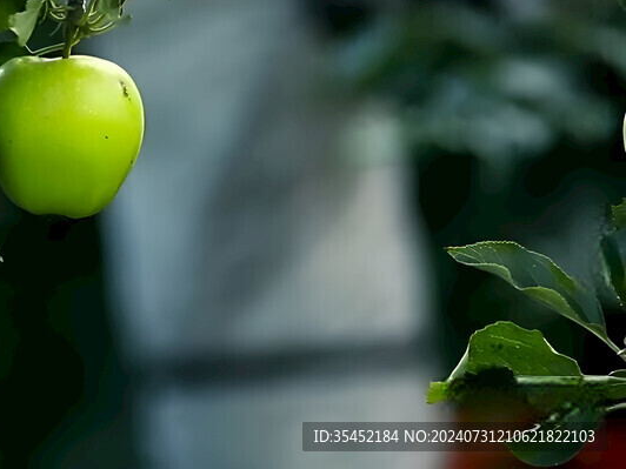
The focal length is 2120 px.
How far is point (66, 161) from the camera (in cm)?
93.7
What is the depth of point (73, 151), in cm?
93.9
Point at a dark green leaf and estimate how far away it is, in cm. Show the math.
Position in the image: (535, 280)
Opposite edges: (446, 248), (605, 320)
Apparent span = sqrt((605 - 446)^2 + (320 - 248)^2) = 175 px
True span: about 8.4 cm
Distance from the camera = focal length * true span / apparent span = 2120 * 8.4 / 175 = 101.8 cm
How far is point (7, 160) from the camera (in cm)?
94.8
